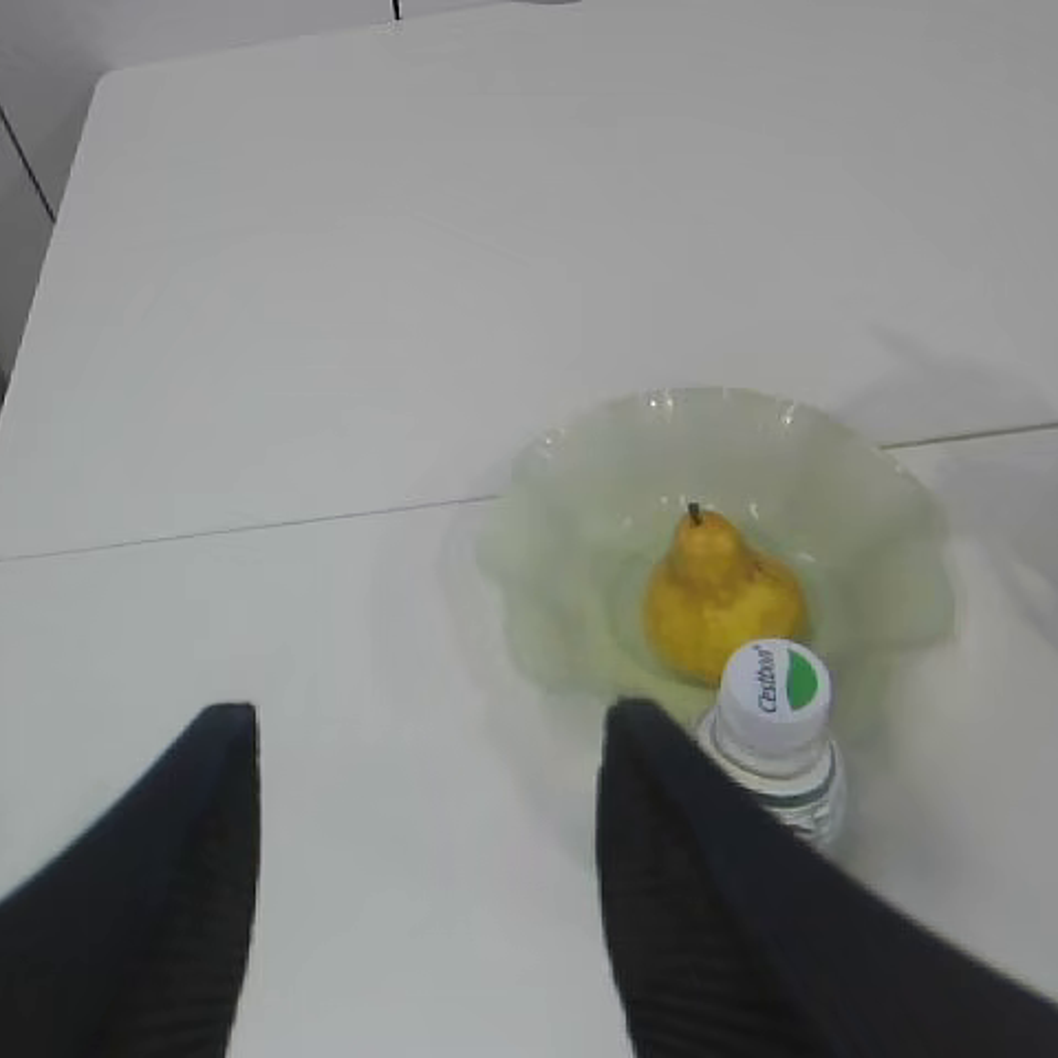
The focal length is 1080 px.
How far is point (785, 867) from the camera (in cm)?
8.4
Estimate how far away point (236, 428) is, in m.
0.708
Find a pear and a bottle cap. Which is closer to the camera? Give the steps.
Pear: at (717, 596), depth ≈ 49.0 cm
Bottle cap: at (774, 688), depth ≈ 33.2 cm
Compare the depths: 33.2 < 49.0
Closer to the camera: bottle cap
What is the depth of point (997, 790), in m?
0.479
